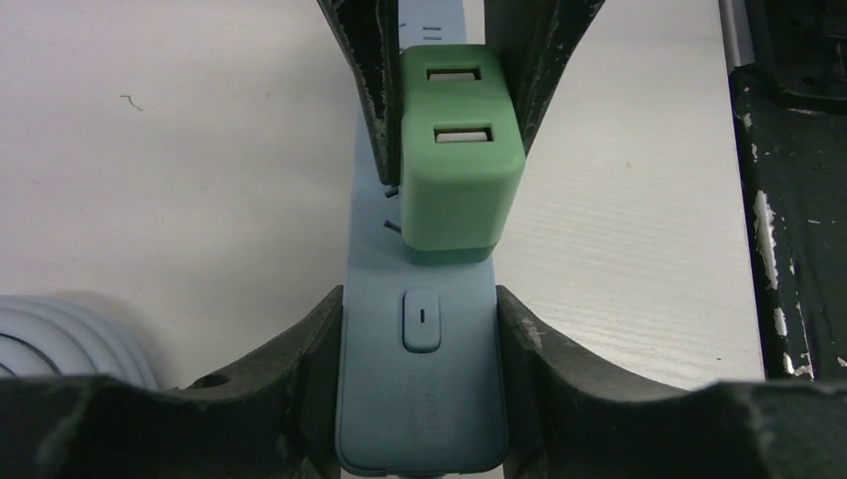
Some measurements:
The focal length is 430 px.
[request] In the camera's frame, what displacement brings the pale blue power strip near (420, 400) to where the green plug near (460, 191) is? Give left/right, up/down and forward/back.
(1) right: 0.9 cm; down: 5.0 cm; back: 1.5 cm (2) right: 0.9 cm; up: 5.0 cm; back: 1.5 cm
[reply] 2
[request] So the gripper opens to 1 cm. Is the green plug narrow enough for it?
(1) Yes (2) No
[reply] 2
